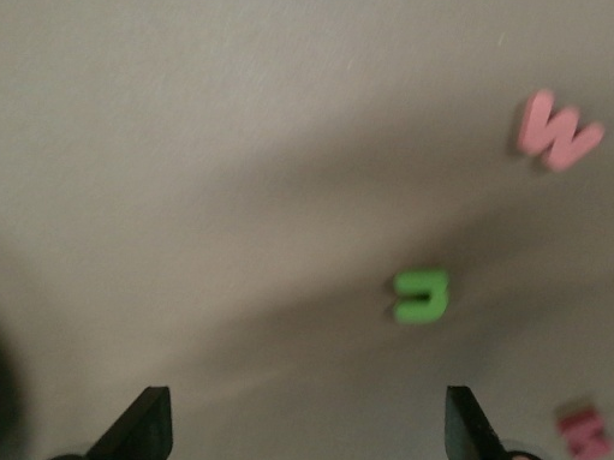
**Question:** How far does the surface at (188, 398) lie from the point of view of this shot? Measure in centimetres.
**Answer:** 24.1 centimetres

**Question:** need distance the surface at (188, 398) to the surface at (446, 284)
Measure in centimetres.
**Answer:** 14.1 centimetres

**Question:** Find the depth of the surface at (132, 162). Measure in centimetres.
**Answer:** 21.1 centimetres

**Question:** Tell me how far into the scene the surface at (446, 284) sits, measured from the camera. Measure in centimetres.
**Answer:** 21.2 centimetres

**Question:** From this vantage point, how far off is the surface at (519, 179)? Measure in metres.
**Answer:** 0.204 metres

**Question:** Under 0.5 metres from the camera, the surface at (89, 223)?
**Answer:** yes

